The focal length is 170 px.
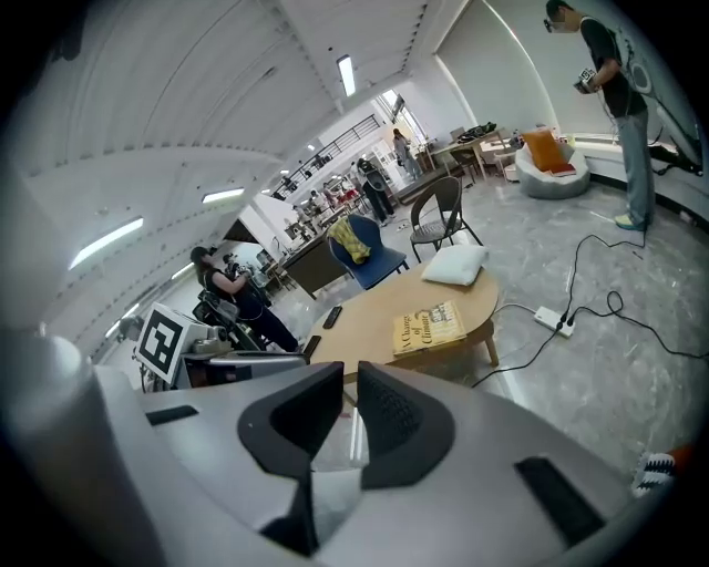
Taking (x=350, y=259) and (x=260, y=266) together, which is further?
(x=260, y=266)

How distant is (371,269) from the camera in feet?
4.108

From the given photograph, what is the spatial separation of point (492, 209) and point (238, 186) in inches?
195.24

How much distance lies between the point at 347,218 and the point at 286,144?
3.465m

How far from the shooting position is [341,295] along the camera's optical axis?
2.285 meters

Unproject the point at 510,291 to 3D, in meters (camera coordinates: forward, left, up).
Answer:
(0.839, -0.981, -0.057)

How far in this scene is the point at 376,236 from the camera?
4.514ft

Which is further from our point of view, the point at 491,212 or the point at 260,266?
the point at 260,266

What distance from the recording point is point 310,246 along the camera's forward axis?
2129 millimetres

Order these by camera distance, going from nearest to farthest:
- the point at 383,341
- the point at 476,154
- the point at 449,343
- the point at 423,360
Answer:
the point at 449,343, the point at 423,360, the point at 383,341, the point at 476,154

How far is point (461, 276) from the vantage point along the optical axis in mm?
554

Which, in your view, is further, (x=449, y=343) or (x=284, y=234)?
(x=284, y=234)

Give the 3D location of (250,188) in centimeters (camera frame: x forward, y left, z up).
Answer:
(371.4, 280.6, 252.4)

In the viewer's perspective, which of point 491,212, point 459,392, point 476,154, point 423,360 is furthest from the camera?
point 476,154

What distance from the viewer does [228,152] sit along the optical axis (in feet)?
6.248

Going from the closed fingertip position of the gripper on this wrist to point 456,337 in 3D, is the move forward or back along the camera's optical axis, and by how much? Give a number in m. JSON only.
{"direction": "forward", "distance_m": 0.326}

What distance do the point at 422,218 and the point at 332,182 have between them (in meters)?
3.124

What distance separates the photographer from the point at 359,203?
4.368 metres

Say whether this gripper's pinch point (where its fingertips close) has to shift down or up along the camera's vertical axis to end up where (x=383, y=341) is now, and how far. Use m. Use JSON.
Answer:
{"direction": "down", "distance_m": 0.177}

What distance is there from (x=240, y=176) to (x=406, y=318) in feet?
14.514

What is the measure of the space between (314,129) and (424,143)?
2.943 m

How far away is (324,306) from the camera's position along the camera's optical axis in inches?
92.84

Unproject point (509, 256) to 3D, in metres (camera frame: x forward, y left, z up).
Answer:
(1.015, -1.182, 0.204)

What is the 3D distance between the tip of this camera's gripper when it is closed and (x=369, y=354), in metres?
0.567

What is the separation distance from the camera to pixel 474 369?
0.678 m

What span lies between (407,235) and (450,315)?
7.028ft

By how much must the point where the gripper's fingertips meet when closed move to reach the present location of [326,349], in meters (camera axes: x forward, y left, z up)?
(0.699, 0.141, -0.284)
